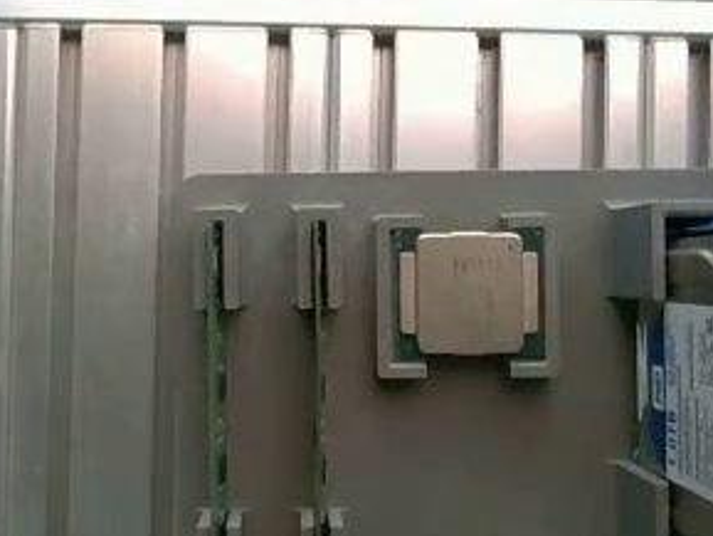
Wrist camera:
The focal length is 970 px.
camera range to the matt grey plastic holder at pixel column 460, row 510	364 mm
the spot at column 410, row 176 camera range	365 mm
the spot at column 102, row 287 z-depth	361 mm
viewer distance to the spot at column 455, row 411	364 mm
estimated 3D distance, the spot at column 410, row 176 to the matt grey plastic holder at pixel column 460, row 510	124 mm
distance the spot at column 102, row 287 to the spot at column 583, row 265	180 mm
